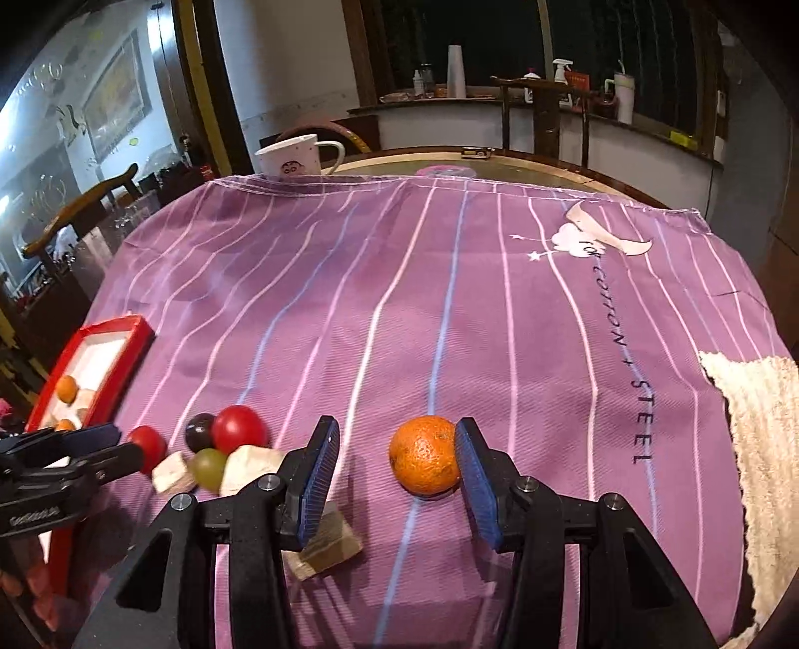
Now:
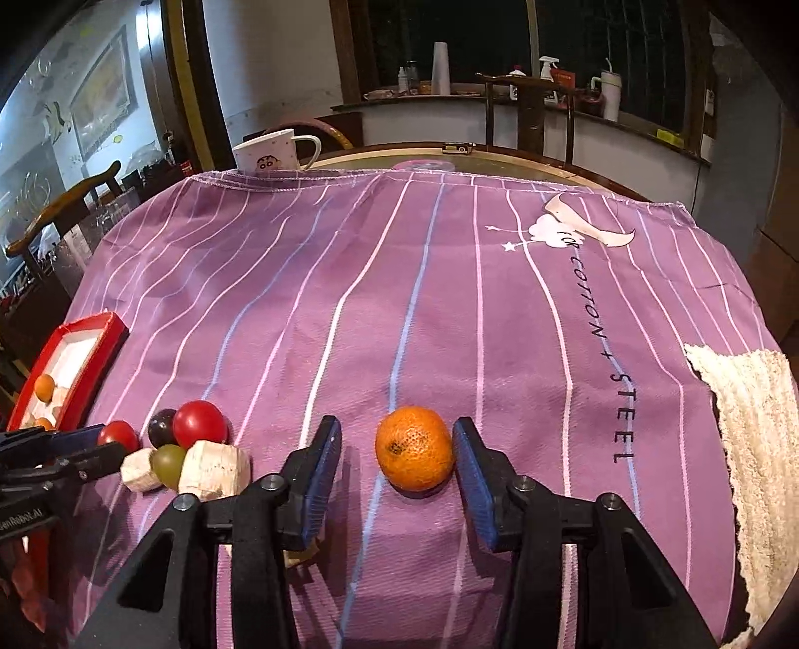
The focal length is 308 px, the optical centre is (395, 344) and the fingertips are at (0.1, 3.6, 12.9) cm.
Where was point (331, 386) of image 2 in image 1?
[372, 392]
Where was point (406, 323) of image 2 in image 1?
[441, 330]
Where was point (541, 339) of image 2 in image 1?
[566, 347]
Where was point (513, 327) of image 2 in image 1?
[540, 335]
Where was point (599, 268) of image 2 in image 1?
[619, 276]
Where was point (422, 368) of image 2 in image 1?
[458, 374]
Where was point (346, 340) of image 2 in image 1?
[385, 346]
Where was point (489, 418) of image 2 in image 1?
[522, 422]
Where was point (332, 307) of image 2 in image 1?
[368, 314]
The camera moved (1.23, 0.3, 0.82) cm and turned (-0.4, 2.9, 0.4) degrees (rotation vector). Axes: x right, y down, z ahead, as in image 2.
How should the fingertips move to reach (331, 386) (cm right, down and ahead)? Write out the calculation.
In image 1: (372, 392)
Lens distortion: small
Corrected for the turn = (372, 392) rotated by (0.4, -2.9, -0.4) degrees = (357, 390)
Shift in x = 357 - 331 = 26 px
Pixels from centre = 357 - 395 = -38 px
Depth = (focal length * move right - pixels from centre * move ahead) / shift = (308 * 1.23 - (-38) * 0.82) / 26 = (378.84 - (-31.16)) / 26 = 410 / 26 = 15.8 cm
Right of the camera = (x - centre x) * depth / focal length = (331 - 395) * 15.8 / 308 = -3.3 cm
Down from the camera = (y - centre y) * depth / focal length = (386 - 344) * 15.8 / 308 = 2.2 cm
From the fingertips = (right, down, depth) - fingertips = (-3.3, 2.2, 15.8) - (0.1, 3.6, 12.9) = (-3.4, -1.4, 2.9) cm
Between the fingers? no
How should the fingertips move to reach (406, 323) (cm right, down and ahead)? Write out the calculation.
In image 1: (441, 330)
Lens distortion: small
Corrected for the turn = (441, 330) rotated by (0.4, -2.9, -0.4) degrees = (425, 328)
Shift in x = 425 - 406 = 19 px
Pixels from centre = 425 - 395 = 30 px
Depth = (focal length * move right - pixels from centre * move ahead) / shift = (308 * 1.23 - 30 * 0.82) / 19 = (378.84 - 24.6) / 19 = 354.24 / 19 = 18.6 cm
Right of the camera = (x - centre x) * depth / focal length = (406 - 395) * 18.6 / 308 = 0.7 cm
Down from the camera = (y - centre y) * depth / focal length = (323 - 344) * 18.6 / 308 = -1.3 cm
From the fingertips = (right, down, depth) - fingertips = (0.7, -1.3, 18.6) - (0.1, 3.6, 12.9) = (0.6, -4.9, 5.7) cm
Between the fingers? no
